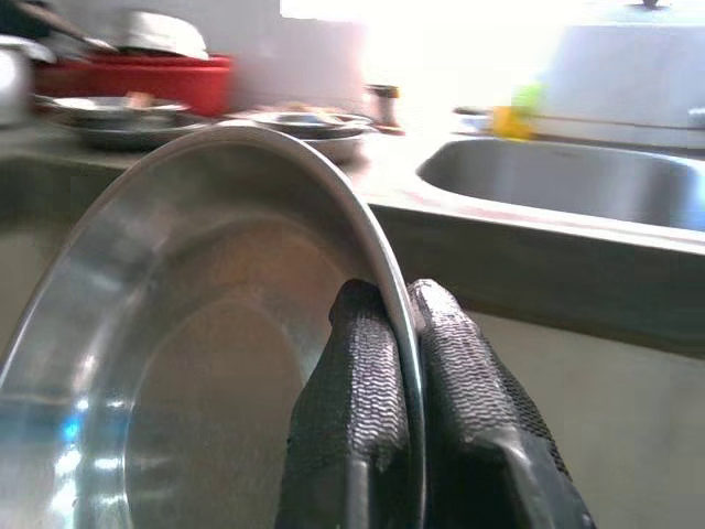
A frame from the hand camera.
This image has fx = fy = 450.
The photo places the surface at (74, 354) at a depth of 17.0 centimetres.
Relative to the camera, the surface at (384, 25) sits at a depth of 85.1 centimetres.
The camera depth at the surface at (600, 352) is 38.9 centimetres.
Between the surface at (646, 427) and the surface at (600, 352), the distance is 9.0 centimetres.
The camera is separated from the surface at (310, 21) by 88.9 centimetres.
